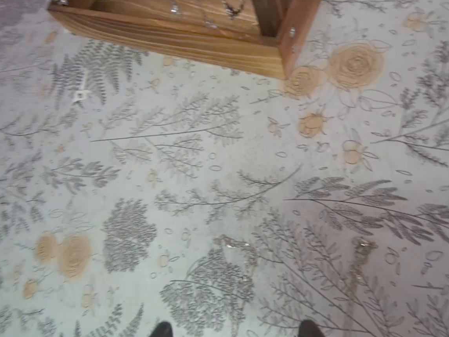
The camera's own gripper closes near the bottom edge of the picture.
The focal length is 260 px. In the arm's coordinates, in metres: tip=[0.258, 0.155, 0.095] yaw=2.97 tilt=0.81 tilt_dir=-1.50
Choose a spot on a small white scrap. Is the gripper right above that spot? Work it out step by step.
Small white scrap: pixel (81, 94)
Going straight down, the gripper lands at: (266, 309)
Error right in the picture ~ -0.192 m
Error up in the picture ~ 0.190 m
Picture right, in the arm's axes = (cos(yaw), sin(yaw)) = (cos(2.97), sin(2.97)) = (-0.985, 0.171)
Picture up, in the arm's axes = (-sin(yaw), cos(yaw)) = (-0.171, -0.985)
Move = error right * picture right + error up * picture up = -0.192 * (-0.985, 0.171) + 0.190 * (-0.171, -0.985) = (0.157, -0.220) m
Goal = tip + move = (0.258, 0.155) + (0.157, -0.220) = (0.415, -0.065) m
Length of the move = sqrt(0.157**2 + (-0.220)**2) = 0.270 m
Lined up (within 0.02 m)? 0.270 >= 0.02, so no
